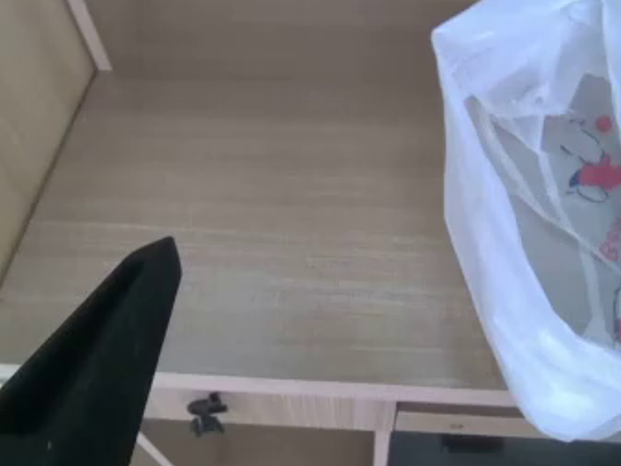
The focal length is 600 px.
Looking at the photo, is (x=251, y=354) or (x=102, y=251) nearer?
(x=251, y=354)

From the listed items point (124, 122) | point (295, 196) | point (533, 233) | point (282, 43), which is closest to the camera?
point (533, 233)

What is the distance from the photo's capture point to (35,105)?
54.5cm

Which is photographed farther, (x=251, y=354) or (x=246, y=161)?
(x=246, y=161)

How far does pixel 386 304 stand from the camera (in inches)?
18.25

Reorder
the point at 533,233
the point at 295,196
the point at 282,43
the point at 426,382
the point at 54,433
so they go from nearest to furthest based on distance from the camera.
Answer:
the point at 54,433 < the point at 426,382 < the point at 533,233 < the point at 295,196 < the point at 282,43

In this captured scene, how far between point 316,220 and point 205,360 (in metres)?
0.149

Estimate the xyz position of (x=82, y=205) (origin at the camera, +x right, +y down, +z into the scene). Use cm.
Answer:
(-19.4, -2.2, 53.8)

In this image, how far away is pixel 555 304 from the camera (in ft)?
1.483

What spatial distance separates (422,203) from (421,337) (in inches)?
5.12

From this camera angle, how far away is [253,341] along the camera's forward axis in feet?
1.475

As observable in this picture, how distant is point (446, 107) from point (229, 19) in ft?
1.099

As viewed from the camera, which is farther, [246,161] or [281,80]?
[281,80]

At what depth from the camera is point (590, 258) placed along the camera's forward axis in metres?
0.476

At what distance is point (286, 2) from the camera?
70.4 centimetres

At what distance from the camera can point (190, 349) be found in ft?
1.473

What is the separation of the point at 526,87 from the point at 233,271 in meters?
0.309

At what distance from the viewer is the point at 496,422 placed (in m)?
0.516

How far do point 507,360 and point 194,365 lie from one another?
0.217 m

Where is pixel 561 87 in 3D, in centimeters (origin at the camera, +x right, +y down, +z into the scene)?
(22.4, -13.0, 55.2)

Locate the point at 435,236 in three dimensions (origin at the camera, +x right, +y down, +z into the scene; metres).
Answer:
(0.101, 0.004, 0.502)

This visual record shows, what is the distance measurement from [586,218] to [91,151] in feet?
1.430

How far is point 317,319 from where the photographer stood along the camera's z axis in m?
0.458
